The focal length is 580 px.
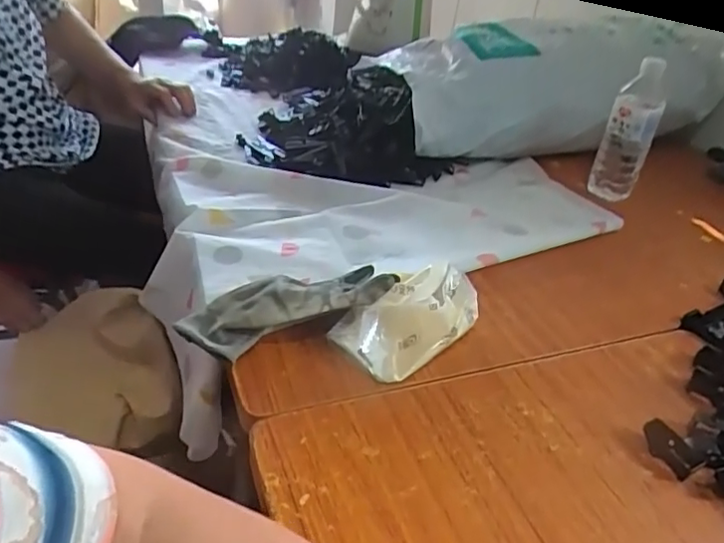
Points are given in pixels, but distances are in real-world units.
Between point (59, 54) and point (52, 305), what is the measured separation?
484 millimetres

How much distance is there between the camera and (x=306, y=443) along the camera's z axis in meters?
0.474

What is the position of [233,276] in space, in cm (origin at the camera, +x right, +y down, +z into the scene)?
(-14.1, 0.5, 64.1)

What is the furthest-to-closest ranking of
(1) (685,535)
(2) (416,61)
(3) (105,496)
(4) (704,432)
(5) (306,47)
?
(5) (306,47) > (2) (416,61) > (4) (704,432) > (1) (685,535) > (3) (105,496)

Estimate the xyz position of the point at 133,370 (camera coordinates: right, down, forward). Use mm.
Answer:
(-347, 150, 892)

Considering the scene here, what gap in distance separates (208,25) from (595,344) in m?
1.301

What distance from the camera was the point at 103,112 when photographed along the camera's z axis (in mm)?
1248

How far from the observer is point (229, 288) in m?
0.615

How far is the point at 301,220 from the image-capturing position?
75.1 cm

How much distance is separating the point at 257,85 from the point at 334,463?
88.5cm

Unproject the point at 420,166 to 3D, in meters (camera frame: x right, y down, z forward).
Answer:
(0.092, -0.164, 0.912)

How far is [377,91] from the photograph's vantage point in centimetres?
96.7

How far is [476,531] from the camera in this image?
43.3cm

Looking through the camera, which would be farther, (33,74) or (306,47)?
(306,47)

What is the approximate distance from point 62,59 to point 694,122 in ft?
3.941

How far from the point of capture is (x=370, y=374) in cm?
54.1

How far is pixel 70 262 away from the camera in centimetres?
101.1

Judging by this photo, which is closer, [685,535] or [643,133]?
[685,535]

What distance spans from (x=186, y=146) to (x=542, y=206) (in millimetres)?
544

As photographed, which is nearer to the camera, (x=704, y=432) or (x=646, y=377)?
(x=704, y=432)

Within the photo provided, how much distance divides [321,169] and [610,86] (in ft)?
1.916

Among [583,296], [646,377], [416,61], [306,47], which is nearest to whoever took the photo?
[646,377]

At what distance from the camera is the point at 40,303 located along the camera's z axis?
1.031 m
